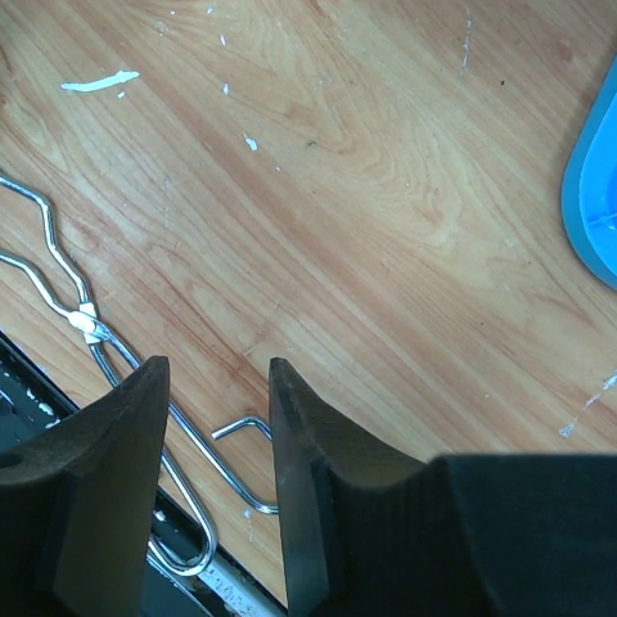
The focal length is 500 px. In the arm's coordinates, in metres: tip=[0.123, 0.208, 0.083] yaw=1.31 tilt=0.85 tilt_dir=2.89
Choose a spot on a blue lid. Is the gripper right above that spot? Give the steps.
Blue lid: at (609, 172)
Spot straight below the gripper: (225, 347)
Error right in the picture ~ 0.162 m
Error up in the picture ~ 0.075 m
Picture right, in the arm's axes = (cos(yaw), sin(yaw)) = (cos(1.31), sin(1.31)) = (0.258, 0.966)
Picture up, in the arm's axes = (-sin(yaw), cos(yaw)) = (-0.966, 0.258)
Move = error right * picture right + error up * picture up = 0.162 * (0.258, 0.966) + 0.075 * (-0.966, 0.258) = (-0.031, 0.176) m
New position = tip + move = (0.123, 0.208) + (-0.031, 0.176) = (0.092, 0.384) m
Distance to move = sqrt((-0.031)**2 + 0.176**2) = 0.179 m
Lined up (within 0.02 m)? 0.179 >= 0.02, so no
